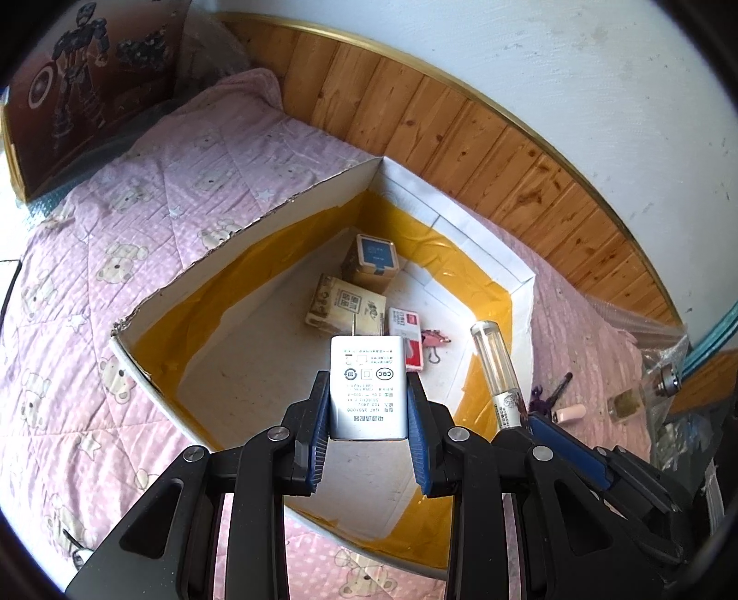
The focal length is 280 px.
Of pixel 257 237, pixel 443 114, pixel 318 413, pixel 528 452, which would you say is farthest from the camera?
pixel 443 114

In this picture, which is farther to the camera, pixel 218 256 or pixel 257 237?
pixel 257 237

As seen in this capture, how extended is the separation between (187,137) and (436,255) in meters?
0.45

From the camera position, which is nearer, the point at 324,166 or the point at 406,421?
the point at 406,421

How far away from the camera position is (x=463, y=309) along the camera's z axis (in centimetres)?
36.0

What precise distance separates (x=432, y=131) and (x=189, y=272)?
52.3 cm

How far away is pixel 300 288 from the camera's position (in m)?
0.30

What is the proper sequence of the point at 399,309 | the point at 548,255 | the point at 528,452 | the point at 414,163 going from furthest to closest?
the point at 548,255 → the point at 414,163 → the point at 399,309 → the point at 528,452

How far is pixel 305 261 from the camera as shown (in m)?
0.31

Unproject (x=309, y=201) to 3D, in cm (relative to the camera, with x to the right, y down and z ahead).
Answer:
(-4.4, -8.3, 21.2)

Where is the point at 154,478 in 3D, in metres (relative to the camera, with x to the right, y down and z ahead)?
(-0.166, 0.136, 0.147)

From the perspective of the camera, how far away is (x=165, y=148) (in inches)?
13.04

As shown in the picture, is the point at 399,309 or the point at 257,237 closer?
the point at 257,237

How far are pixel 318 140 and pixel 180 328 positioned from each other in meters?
0.48

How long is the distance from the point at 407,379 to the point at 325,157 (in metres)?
0.47

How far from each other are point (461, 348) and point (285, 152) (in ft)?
1.39

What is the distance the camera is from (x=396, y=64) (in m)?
0.39

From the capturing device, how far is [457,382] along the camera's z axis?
0.31 metres

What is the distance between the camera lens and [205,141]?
14.56 inches

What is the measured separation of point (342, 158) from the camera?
481 mm

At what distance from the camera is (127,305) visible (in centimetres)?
20.8

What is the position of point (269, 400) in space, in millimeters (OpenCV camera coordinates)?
(-82, 80, 224)

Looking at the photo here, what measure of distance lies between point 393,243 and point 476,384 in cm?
17.8
